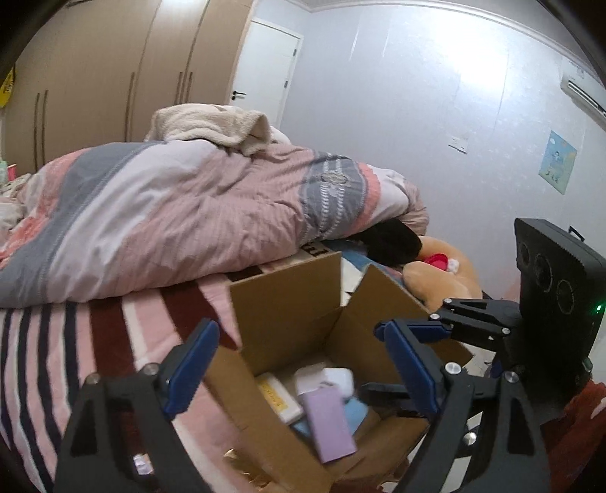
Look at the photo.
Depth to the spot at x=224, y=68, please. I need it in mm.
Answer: 1432 millimetres
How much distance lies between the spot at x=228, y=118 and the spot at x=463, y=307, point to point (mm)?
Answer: 801 millimetres
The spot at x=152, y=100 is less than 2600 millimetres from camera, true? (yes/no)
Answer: yes
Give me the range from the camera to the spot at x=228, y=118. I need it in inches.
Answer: 25.6 inches
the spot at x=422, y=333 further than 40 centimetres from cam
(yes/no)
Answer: no
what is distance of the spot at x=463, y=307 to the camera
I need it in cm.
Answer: 15.7 centimetres
